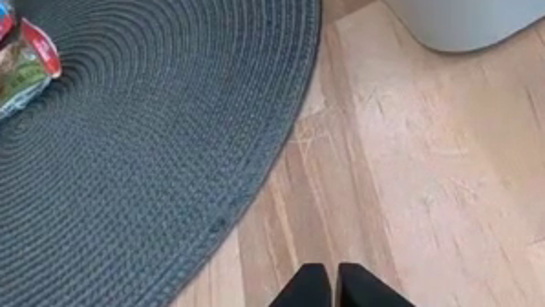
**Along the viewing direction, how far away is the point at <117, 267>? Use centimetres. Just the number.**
23.7

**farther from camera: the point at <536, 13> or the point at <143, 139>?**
point at <143, 139>

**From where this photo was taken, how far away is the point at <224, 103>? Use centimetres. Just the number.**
27.0

